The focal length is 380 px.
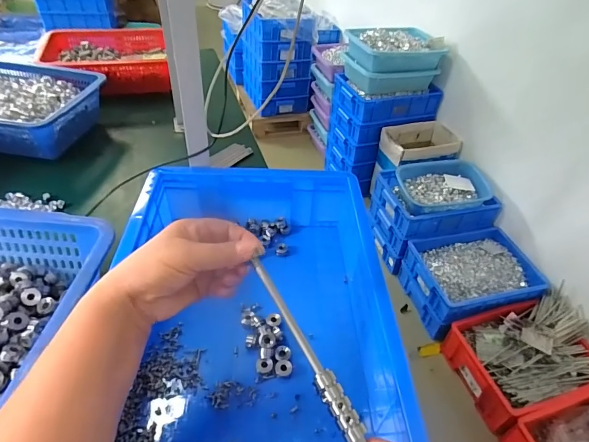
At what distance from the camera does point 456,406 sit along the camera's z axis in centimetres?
120.1

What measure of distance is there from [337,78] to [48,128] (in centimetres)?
141.0

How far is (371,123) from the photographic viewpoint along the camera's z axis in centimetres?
172.4

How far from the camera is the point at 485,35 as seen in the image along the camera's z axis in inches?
66.49

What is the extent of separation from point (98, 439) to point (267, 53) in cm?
209.7

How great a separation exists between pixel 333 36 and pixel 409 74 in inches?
49.02

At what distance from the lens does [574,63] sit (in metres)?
1.412

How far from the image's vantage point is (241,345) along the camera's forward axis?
0.476 meters

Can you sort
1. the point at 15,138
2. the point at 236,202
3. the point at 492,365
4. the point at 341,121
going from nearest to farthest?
the point at 236,202, the point at 15,138, the point at 492,365, the point at 341,121

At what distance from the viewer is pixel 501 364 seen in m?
1.183

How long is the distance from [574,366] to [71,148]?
61.94 inches

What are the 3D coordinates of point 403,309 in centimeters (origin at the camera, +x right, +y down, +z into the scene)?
(41.8, 33.9, 145.7)

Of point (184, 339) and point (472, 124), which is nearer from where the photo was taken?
point (184, 339)

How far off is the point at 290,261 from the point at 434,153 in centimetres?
132.5

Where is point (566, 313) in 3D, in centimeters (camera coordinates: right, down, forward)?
(95.4, 32.6, 132.1)

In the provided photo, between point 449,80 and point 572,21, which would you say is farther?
point 449,80

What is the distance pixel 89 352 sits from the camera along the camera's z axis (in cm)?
28.2

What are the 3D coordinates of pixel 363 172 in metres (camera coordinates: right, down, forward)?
(0.336, -0.235, 1.859)

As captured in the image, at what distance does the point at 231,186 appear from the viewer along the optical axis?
597 millimetres

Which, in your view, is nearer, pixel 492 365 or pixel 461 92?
pixel 492 365

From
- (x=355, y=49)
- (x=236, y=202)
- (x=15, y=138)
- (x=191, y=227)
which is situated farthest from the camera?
(x=355, y=49)

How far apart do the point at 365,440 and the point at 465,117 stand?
6.240ft

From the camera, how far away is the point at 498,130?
5.934ft
